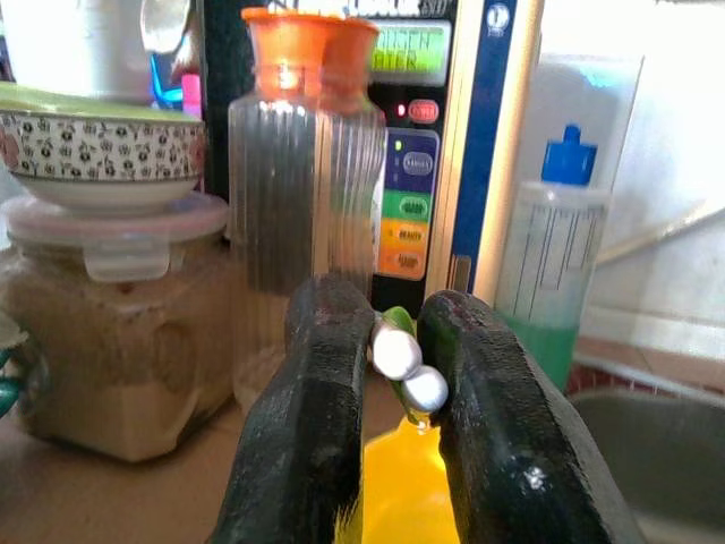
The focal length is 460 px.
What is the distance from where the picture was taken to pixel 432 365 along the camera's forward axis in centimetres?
8.6

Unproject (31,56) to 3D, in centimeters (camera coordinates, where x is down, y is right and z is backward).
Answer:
(-17.1, -27.0, -36.3)

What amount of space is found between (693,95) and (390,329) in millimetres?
470

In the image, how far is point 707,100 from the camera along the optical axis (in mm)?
407

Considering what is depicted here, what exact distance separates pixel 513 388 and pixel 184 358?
0.232 metres

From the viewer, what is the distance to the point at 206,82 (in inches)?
13.46

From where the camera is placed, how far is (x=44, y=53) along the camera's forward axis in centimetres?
36.0

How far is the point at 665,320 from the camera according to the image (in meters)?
0.462

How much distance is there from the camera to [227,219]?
0.282 metres

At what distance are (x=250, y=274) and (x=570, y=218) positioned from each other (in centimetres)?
20.3

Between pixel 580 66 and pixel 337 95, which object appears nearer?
pixel 337 95

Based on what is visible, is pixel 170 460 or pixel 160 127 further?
pixel 170 460

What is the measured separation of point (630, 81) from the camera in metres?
0.417

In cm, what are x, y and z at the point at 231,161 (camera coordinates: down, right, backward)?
(-6.3, -7.9, -26.5)

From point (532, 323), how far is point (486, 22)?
0.191 m

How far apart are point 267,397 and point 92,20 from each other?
0.413 m

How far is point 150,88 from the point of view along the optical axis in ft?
1.352

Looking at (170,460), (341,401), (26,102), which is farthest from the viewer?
(170,460)

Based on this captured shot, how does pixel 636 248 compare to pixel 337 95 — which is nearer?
pixel 337 95

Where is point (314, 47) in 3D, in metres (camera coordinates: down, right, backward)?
(-0.114, -0.027, -0.232)

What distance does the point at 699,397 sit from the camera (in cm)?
39.2

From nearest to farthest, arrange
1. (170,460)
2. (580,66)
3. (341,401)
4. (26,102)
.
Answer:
1. (341,401)
2. (26,102)
3. (170,460)
4. (580,66)

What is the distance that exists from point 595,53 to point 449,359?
0.449m
